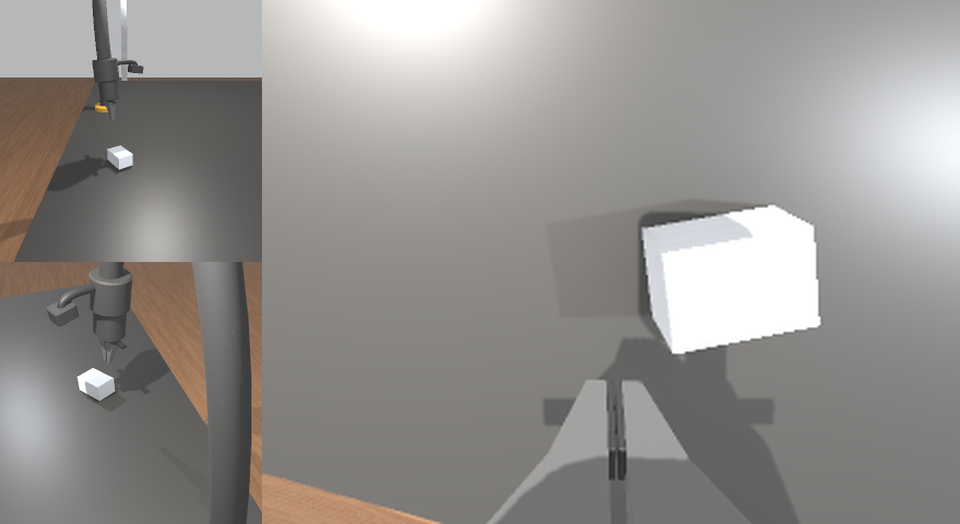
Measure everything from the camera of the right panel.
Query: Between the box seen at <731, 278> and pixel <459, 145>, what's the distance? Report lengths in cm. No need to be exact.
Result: 13
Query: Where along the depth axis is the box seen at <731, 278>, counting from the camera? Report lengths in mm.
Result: 229
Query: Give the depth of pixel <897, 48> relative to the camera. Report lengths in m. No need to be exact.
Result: 0.24
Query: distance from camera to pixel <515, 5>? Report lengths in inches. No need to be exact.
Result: 8
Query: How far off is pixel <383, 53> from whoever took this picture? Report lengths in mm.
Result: 201
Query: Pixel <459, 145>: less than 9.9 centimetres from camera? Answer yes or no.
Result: No
